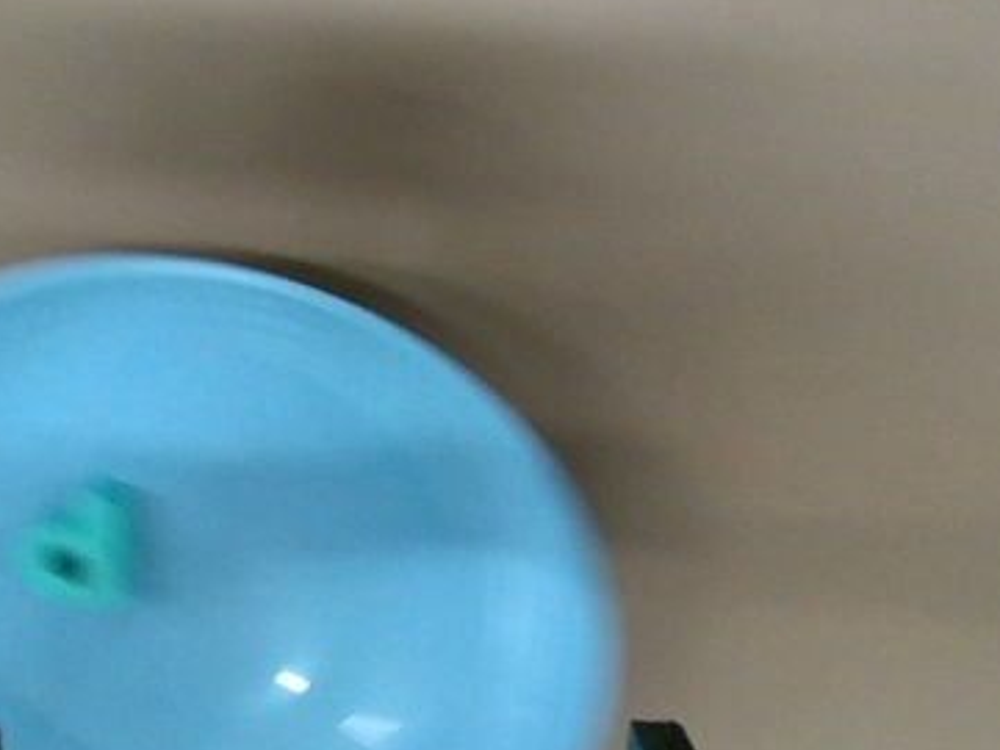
Question: Up or down, and how much, to bring the fingers in line with the blue plate near <322, 413> in the wrist camera picture?
Answer: up by 3.9 cm

Question: Would a 20 cm advance of the TCP along its approach vector fall short of the blue plate near <322, 413>?
Answer: no

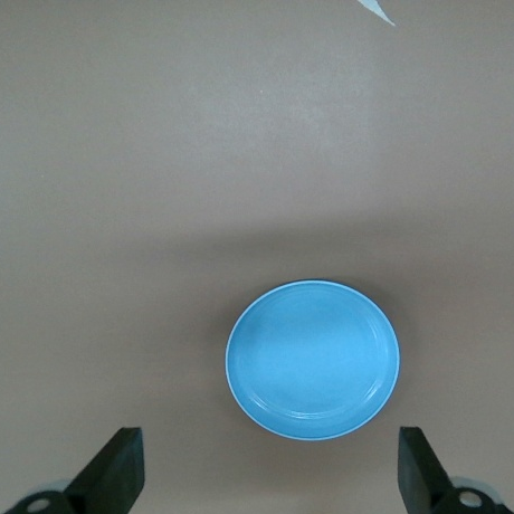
Question: Would a 80 cm advance of the TCP along its approach vector fall short of the blue plate near <314, 359>?
Answer: no

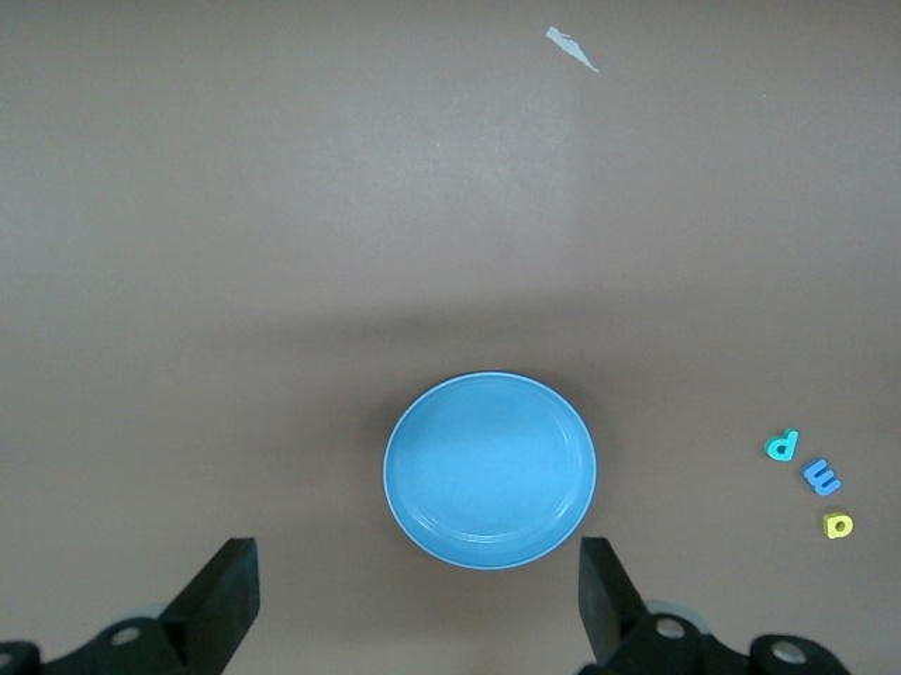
Question: Would a 80 cm advance of the TCP along its approach vector fall short of the blue plate near <490, 470>?
Answer: no

